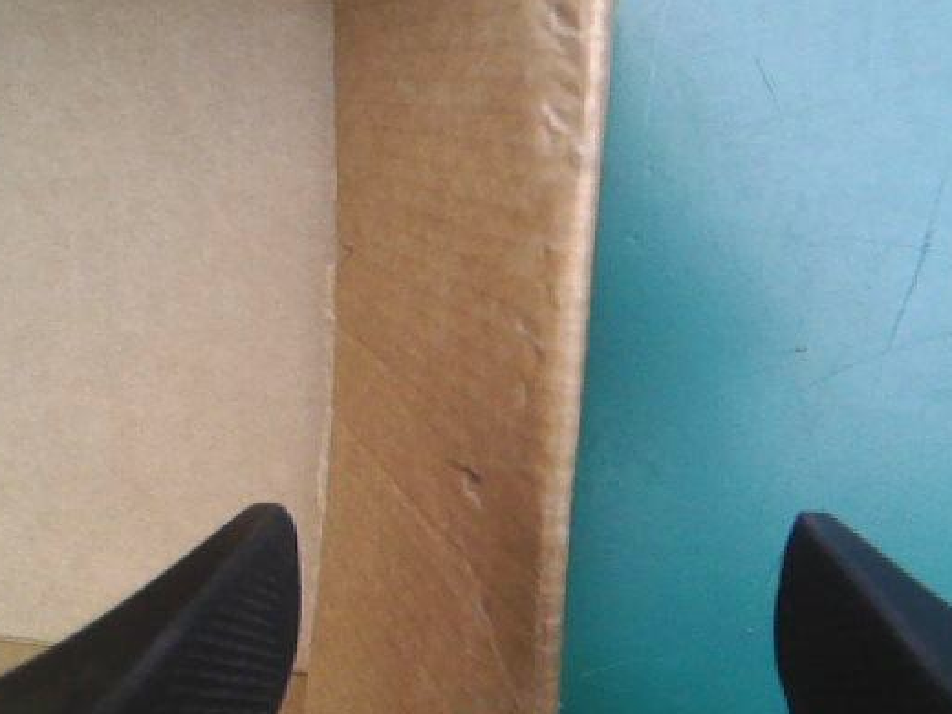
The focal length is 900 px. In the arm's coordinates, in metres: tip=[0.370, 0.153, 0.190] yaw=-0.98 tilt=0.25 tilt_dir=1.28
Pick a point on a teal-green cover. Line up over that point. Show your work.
Teal-green cover: pixel (854, 308)
Going straight down, the gripper lands at: (599, 395)
Error right in the picture ≈ 0.058 m
Error up in the picture ≈ 0.024 m
Picture right, in the arm's axes = (cos(yaw), sin(yaw)) = (cos(-0.98), sin(-0.98)) = (0.557, -0.830)
Picture up, in the arm's axes = (-sin(yaw), cos(yaw)) = (0.830, 0.557)
Move = error right × picture right + error up × picture up = 0.058 × (0.557, -0.830) + 0.024 × (0.830, 0.557) = (0.052, -0.035) m
New position = tip + move = (0.370, 0.153) + (0.052, -0.035) = (0.422, 0.118) m
Length of the move = √(0.052² + (-0.035)²) = 0.063 m
Lined up before moving (within 0.02 m)? 0.063 ≥ 0.02, so no
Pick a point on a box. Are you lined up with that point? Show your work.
Box: pixel (174, 354)
Going straight down, the gripper lands at: (599, 395)
Error right in the picture ≈ -0.108 m
Error up in the picture ≈ 0.005 m
Picture right, in the arm's axes = (cos(yaw), sin(yaw)) = (cos(-0.98), sin(-0.98)) = (0.557, -0.830)
Picture up, in the arm's axes = (-sin(yaw), cos(yaw)) = (0.830, 0.557)
Move = error right × picture right + error up × picture up = -0.108 × (0.557, -0.830) + 0.005 × (0.830, 0.557) = (-0.056, 0.092) m
New position = tip + move = (0.370, 0.153) + (-0.056, 0.092) = (0.314, 0.245) m
Length of the move = √((-0.056)² + 0.092²) = 0.108 m
Lined up (within 0.02 m)? 0.108 ≥ 0.02, so no
